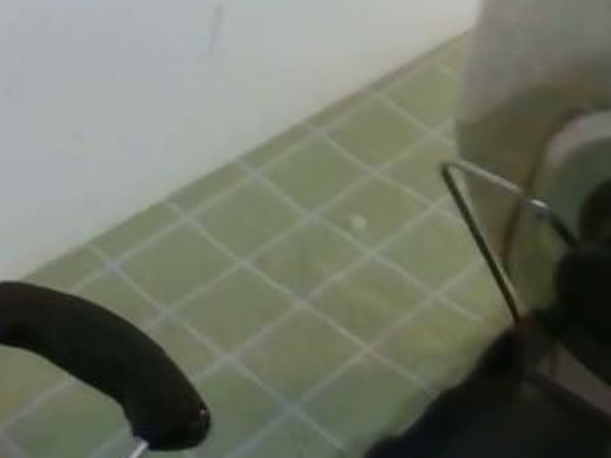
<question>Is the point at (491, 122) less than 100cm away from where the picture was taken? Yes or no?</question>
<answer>yes</answer>
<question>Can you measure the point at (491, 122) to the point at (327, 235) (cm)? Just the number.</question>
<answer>19.4</answer>
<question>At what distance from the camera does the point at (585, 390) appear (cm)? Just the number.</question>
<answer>54.8</answer>
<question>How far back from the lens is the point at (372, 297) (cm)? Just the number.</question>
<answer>59.8</answer>
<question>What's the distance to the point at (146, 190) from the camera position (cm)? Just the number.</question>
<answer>63.9</answer>
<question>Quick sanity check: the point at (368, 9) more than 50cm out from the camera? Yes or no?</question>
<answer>yes</answer>
